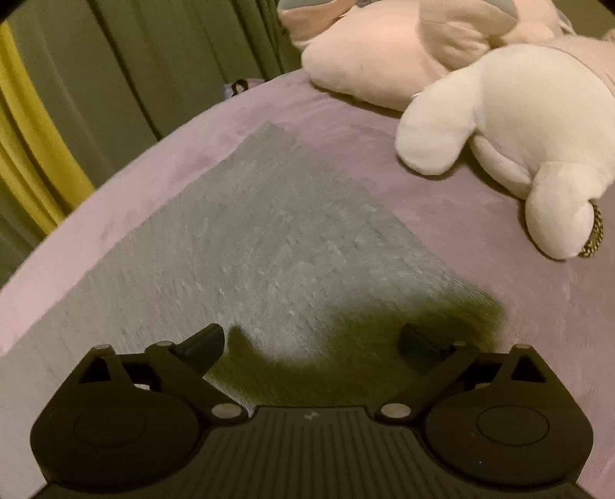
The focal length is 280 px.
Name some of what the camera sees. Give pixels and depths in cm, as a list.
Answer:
- bed [461,230]: 19.7 cm

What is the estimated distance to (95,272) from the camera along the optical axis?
214 millimetres

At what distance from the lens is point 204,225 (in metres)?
0.214

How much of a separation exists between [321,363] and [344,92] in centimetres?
30.3

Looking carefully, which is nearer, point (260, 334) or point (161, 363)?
point (161, 363)

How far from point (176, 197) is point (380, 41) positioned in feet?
0.858

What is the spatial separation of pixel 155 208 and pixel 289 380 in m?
0.204

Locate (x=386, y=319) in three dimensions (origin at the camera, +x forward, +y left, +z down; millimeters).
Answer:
(150, -41, 33)

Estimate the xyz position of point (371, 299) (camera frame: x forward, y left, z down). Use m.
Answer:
(0.158, -0.034, 0.023)

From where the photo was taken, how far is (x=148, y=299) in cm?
18.3

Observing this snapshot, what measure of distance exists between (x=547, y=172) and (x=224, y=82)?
48.39 inches

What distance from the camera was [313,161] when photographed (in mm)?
234

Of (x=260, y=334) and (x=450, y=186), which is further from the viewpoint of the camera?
(x=450, y=186)

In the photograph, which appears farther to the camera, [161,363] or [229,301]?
[229,301]

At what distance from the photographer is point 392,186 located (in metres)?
0.229

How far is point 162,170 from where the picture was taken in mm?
287

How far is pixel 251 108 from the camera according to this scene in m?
0.338

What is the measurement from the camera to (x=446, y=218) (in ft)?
0.671
